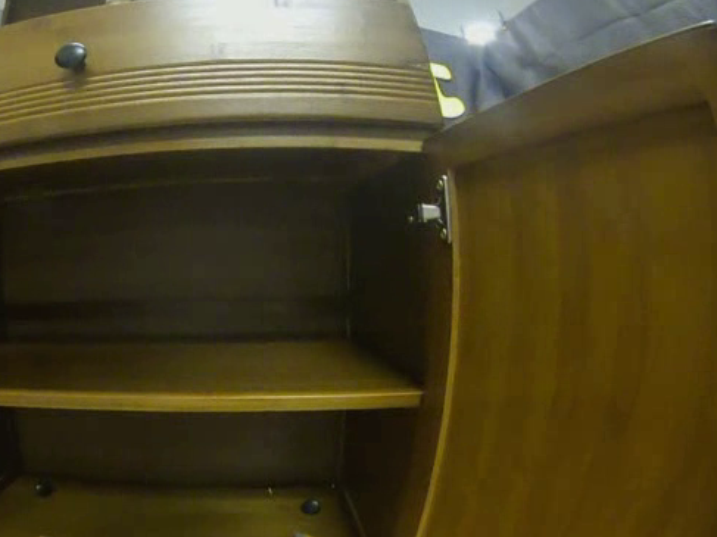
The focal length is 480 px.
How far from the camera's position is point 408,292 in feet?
1.46

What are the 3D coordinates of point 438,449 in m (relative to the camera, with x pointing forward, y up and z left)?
(0.340, -0.150, -0.071)

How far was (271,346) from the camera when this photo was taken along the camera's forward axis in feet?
1.85

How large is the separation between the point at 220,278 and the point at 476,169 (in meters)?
0.47

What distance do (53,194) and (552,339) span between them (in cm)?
68.9

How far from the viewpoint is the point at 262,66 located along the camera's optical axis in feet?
1.08

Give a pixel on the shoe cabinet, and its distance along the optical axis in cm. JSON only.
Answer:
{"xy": [140, 87], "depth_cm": 30.5}

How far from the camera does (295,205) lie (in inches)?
27.58

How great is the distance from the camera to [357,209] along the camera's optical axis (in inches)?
26.08

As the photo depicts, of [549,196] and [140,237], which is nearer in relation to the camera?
[549,196]

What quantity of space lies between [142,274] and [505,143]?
560mm

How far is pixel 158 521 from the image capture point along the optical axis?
53.4 cm

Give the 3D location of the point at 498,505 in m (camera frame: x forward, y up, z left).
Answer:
(0.257, -0.156, -0.103)

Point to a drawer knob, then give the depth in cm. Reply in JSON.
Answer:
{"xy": [68, 55], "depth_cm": 27.5}

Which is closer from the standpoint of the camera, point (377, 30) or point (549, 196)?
point (549, 196)

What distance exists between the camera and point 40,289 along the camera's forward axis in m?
0.59

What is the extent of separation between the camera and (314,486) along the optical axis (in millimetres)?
717

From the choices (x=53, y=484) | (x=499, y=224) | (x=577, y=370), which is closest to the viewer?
(x=577, y=370)

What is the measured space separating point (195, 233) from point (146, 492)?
478 millimetres
